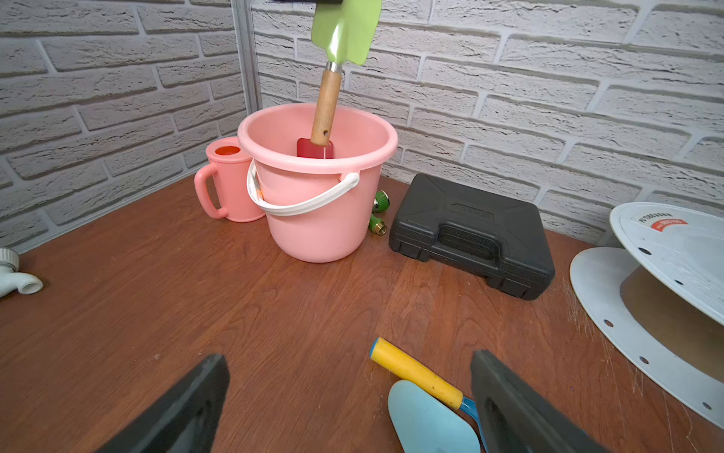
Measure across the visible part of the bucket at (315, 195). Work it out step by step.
Physical span ≈ 16.9 cm
Edges: (251, 156), (373, 200)
Span in pixels = √((373 - 251)² + (200 - 156)²) = 130 px
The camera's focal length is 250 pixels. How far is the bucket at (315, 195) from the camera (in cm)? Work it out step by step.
Distance from the camera = focal length × physical span / span in pixels = 250 × 16.9 / 130 = 32.5 cm
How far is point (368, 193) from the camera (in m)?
0.357
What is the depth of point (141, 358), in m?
0.294
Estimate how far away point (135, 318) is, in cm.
33.1
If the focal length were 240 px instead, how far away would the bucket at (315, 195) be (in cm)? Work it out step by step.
Distance from the camera = focal length × physical span / span in pixels = 240 × 16.9 / 130 = 31.2 cm
